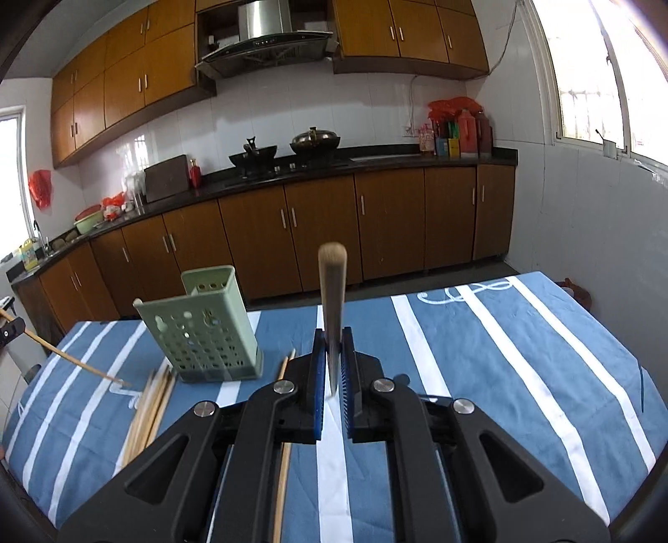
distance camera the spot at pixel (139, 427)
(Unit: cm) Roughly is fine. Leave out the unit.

22

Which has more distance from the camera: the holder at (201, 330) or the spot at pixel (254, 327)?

spot at pixel (254, 327)

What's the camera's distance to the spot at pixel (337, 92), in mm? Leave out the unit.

1559

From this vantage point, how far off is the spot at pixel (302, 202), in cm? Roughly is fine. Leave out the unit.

135

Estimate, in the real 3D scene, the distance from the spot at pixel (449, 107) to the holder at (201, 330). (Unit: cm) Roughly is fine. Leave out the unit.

204

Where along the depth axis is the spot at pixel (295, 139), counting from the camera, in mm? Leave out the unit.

1428

